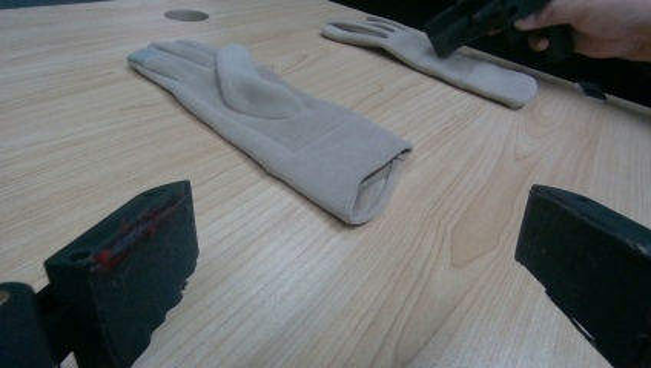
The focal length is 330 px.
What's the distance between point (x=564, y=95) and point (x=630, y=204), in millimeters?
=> approximately 185 millimeters
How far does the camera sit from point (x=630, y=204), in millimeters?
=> approximately 219 millimeters
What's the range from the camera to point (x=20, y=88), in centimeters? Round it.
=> approximately 23 centimeters
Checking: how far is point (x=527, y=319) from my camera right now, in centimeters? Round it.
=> approximately 14 centimeters
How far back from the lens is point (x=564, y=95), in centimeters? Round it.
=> approximately 36 centimeters
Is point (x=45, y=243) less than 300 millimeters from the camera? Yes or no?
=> yes
